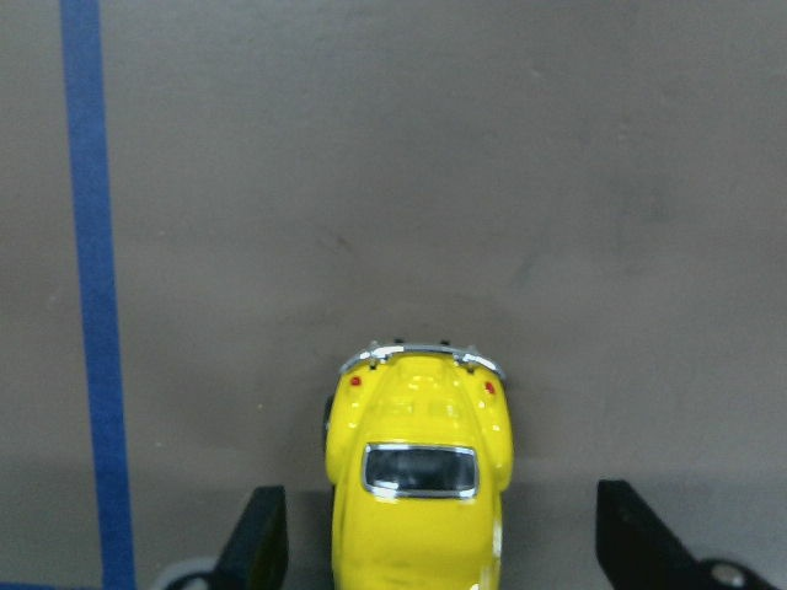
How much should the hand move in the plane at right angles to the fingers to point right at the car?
Left: 0.007 meters, up: 0.029 meters.

